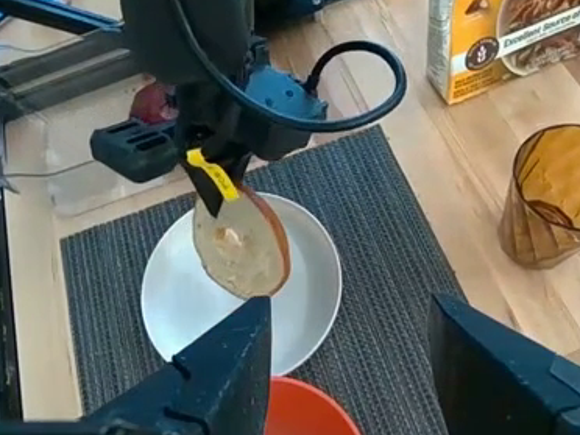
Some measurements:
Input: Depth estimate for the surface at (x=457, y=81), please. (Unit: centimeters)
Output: 51 centimeters.
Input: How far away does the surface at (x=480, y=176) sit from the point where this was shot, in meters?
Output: 0.50 meters.
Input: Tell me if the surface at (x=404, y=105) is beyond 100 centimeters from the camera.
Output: No.
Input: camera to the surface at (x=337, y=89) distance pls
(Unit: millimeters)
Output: 576 millimeters.
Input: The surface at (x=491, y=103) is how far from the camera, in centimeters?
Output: 54 centimeters.
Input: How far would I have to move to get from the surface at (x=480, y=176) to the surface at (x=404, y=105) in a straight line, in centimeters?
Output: 12 centimeters.
